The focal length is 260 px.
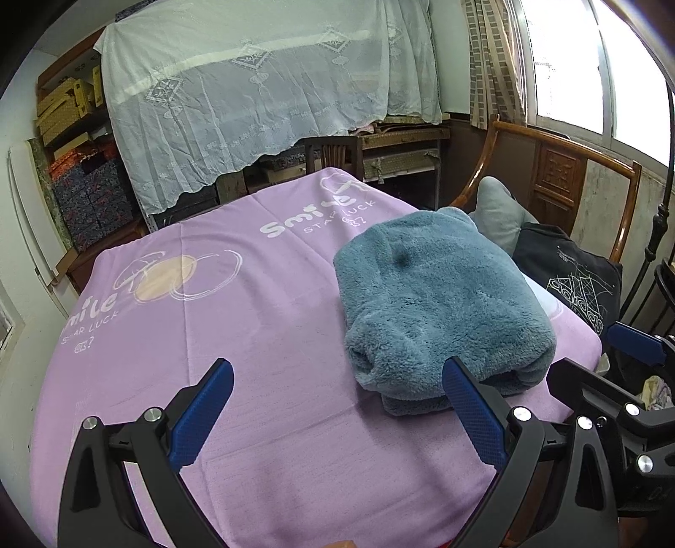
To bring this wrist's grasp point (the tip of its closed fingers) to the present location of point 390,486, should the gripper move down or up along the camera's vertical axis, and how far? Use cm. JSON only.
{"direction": "down", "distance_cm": 11.4}

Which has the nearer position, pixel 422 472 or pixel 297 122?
pixel 422 472

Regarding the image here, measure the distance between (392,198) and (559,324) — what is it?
1.416 ft

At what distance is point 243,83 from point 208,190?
0.586 metres

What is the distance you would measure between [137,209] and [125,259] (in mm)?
851

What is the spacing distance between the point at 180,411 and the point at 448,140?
185.6 cm

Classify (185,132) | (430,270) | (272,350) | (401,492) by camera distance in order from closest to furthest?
(401,492)
(430,270)
(272,350)
(185,132)

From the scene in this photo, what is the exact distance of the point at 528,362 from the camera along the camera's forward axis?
0.141 metres

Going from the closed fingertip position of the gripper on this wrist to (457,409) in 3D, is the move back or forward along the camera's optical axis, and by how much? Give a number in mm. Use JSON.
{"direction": "back", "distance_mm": 44}

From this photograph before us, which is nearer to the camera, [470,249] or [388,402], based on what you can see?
[388,402]

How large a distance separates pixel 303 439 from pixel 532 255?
0.546 meters

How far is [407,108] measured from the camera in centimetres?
120.2

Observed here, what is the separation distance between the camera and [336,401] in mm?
216

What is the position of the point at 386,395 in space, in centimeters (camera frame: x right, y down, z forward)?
(3.6, 8.4, 18.3)

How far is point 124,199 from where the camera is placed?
1003 millimetres

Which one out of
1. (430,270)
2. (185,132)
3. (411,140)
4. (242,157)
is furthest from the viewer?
(411,140)

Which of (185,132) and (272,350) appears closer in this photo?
(272,350)

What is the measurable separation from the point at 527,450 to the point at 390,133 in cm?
153.9

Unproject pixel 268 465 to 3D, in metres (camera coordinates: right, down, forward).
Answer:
(-0.057, 0.147, 0.170)

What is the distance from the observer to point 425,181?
1674mm

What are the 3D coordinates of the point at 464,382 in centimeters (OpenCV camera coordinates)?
(4.7, 3.6, 8.3)

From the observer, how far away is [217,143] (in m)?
0.987

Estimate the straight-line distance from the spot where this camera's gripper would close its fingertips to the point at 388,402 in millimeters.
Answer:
86

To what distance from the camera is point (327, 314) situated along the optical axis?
0.305 metres

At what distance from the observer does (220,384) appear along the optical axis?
9.6cm

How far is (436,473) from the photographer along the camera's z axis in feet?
0.487

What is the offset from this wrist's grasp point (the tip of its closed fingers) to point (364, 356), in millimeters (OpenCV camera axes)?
(17, 11, 35)
